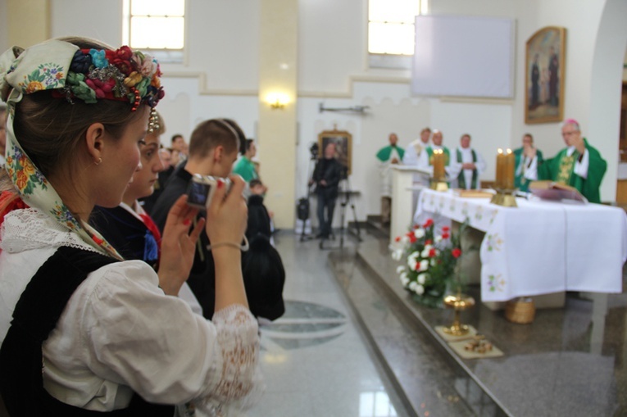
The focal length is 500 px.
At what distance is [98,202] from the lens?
35.9 inches

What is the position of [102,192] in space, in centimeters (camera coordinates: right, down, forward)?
(-37, -3, 89)

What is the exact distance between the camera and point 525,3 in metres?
10.4

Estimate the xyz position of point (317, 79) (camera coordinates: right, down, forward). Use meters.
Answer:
(0.09, -2.73, 10.66)

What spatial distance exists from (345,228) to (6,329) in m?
10.2

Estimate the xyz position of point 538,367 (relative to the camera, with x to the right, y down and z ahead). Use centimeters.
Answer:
(135, 95, 302)

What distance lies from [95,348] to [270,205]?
969 cm

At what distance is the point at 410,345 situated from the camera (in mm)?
3721

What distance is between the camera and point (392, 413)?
2.84m

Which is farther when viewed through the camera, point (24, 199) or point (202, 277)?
point (202, 277)

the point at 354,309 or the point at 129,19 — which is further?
the point at 129,19

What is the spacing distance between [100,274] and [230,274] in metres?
0.31

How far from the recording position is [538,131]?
9.91 meters

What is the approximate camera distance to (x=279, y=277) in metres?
2.07

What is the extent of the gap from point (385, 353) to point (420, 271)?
1033 mm

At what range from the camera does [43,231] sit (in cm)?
79

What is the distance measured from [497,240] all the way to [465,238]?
4.32 feet

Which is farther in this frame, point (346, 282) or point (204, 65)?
point (204, 65)

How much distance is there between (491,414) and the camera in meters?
2.59

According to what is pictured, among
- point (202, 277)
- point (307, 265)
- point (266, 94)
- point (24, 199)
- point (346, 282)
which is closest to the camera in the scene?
point (24, 199)

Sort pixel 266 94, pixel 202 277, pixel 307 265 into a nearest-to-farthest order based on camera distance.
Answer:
pixel 202 277 → pixel 307 265 → pixel 266 94

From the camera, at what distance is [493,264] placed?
3709mm

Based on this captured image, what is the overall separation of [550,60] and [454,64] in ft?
6.74
